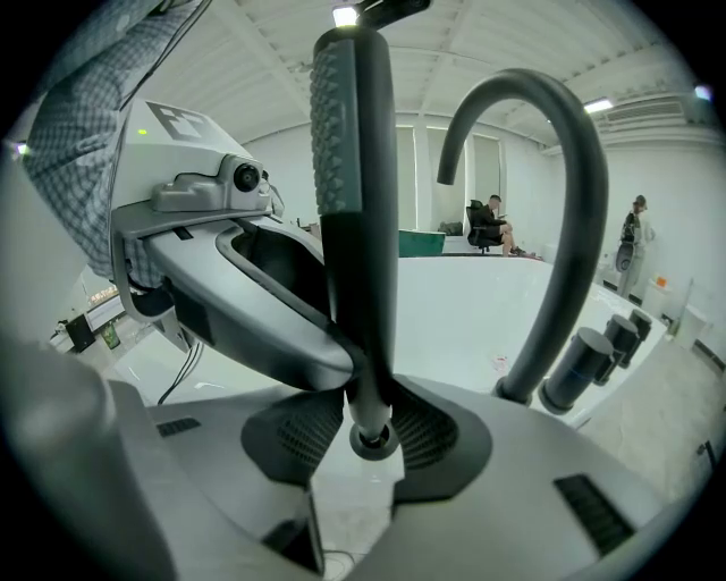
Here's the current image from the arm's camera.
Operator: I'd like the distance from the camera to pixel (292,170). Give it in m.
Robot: around 3.007 m
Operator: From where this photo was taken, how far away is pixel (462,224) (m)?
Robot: around 3.195 m
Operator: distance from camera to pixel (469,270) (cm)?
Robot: around 70.5 cm
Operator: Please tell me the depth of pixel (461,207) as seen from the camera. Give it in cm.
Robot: around 305.1 cm
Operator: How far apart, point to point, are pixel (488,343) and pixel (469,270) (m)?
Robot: around 0.421 m
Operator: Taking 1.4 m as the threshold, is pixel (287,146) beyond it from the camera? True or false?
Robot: true
